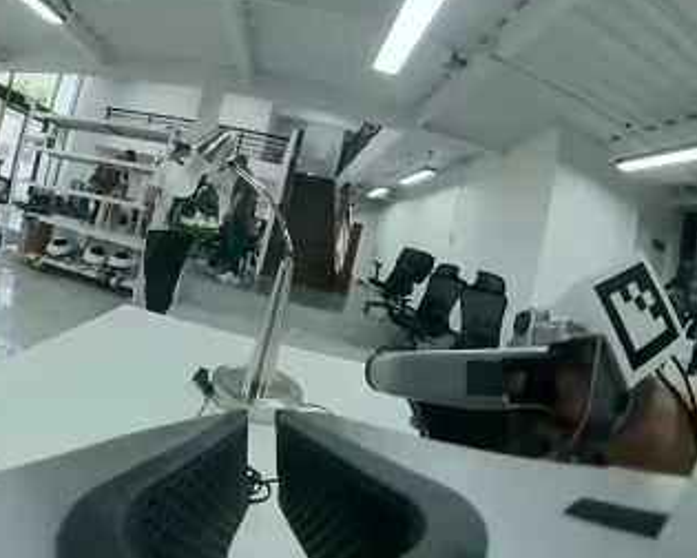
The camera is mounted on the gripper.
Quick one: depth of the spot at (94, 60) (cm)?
266.0
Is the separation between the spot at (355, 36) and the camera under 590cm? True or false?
True
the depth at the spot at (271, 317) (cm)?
48.8
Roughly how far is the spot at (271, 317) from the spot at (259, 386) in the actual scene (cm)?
10.7
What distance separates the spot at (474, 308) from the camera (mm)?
2798
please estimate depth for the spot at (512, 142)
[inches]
146.2
